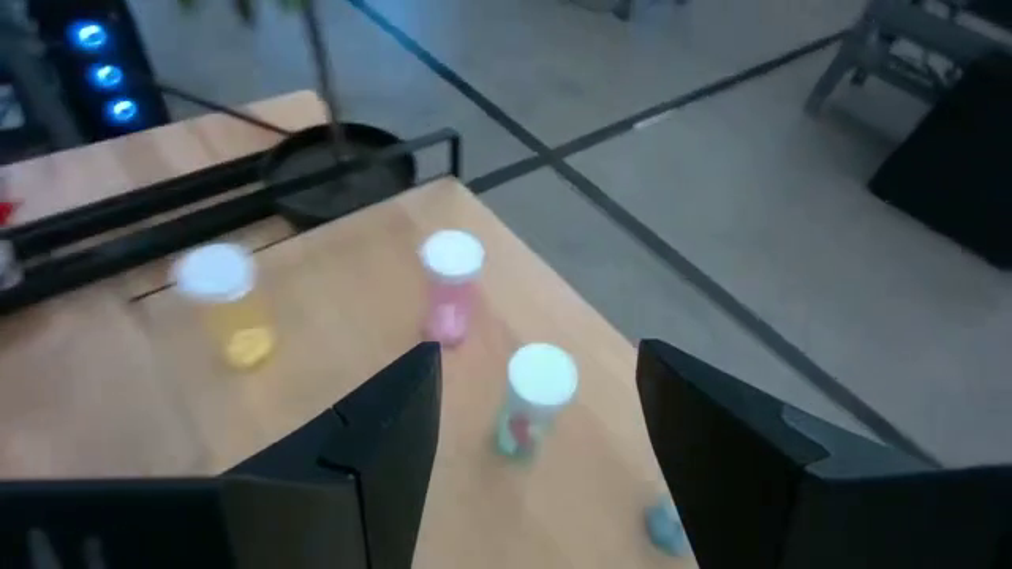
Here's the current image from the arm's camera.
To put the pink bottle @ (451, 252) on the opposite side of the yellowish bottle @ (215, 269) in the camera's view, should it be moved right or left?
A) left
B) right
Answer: A
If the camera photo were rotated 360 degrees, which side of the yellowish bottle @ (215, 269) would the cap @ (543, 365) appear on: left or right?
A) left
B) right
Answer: B
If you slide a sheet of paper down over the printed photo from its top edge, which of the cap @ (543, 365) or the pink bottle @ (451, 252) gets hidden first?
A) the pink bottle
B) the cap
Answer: A
